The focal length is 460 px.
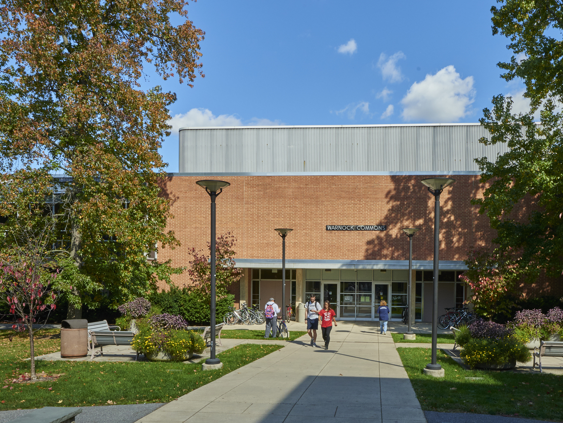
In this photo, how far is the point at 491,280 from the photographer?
1759 centimetres

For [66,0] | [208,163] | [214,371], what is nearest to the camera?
[214,371]

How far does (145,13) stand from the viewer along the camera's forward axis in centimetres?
1949

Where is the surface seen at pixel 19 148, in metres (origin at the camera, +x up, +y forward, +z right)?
(2.34, 17.80, -9.63)

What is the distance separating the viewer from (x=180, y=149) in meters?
33.2

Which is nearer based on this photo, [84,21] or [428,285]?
[84,21]

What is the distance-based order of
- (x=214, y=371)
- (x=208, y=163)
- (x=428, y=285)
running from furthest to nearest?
(x=208, y=163), (x=428, y=285), (x=214, y=371)

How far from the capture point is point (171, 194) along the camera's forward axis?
2556 centimetres

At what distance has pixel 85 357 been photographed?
13654 millimetres

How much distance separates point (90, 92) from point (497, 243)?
1842 centimetres

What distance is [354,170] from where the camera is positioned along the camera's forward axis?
1190 inches

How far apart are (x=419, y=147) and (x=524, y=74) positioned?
11959 millimetres

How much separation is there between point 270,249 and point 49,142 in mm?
11329

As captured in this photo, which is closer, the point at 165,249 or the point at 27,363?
the point at 27,363

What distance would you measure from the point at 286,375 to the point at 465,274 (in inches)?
449

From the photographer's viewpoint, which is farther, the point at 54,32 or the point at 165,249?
the point at 165,249

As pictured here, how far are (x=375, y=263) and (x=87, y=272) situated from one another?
44.0 ft

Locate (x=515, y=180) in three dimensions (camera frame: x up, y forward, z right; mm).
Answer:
(1316, 18942, 9928)

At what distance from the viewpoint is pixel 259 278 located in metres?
26.7

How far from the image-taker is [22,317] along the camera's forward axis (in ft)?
35.6

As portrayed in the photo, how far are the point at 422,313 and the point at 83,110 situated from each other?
19.5 metres

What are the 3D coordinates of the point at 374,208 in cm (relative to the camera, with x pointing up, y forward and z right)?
(17, 2364, 481)

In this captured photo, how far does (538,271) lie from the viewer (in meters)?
18.2
